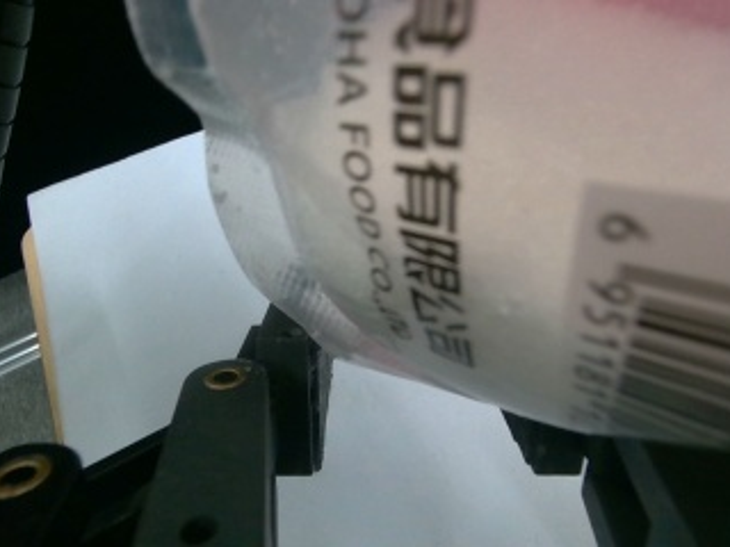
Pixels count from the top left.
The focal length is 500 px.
The spot at pixel (71, 181) closer than 20 cm to the lens? -> no
The spot at pixel (393, 479) closer than 8 cm to the lens? -> no
The spot at pixel (416, 525) closer than 10 cm to the lens? -> no
The spot at pixel (101, 217) closer than 40 cm to the lens? -> yes
The spot at pixel (204, 247) closer than 70 cm to the lens? -> yes
The spot at pixel (21, 320) closer than 49 cm to the lens? -> no
Say the depth of the spot at pixel (26, 361). Round it. -> about 105 cm
